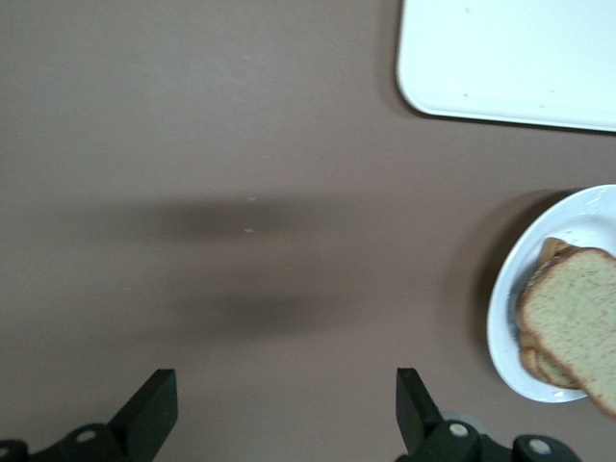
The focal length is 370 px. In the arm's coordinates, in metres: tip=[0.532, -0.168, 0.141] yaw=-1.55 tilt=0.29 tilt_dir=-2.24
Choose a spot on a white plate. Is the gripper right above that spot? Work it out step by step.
White plate: at (582, 218)
Going straight down, the gripper lands at: (257, 267)
Error right in the image: about 0.311 m
Error up in the image: about 0.019 m
Image right, in the arm's axes = (cos(yaw), sin(yaw)) = (cos(-1.55), sin(-1.55)) = (0.021, -1.000)
Image up, in the arm's axes = (-sin(yaw), cos(yaw)) = (1.000, 0.021)
Move = error right * image right + error up * image up = 0.311 * (0.021, -1.000) + 0.019 * (1.000, 0.021) = (0.026, -0.311) m
New position = tip + move = (0.532, -0.168) + (0.026, -0.311) = (0.558, -0.479) m
Length of the move = sqrt(0.026^2 + (-0.311)^2) = 0.312 m
Lined up (within 0.02 m)? 0.312 >= 0.02, so no
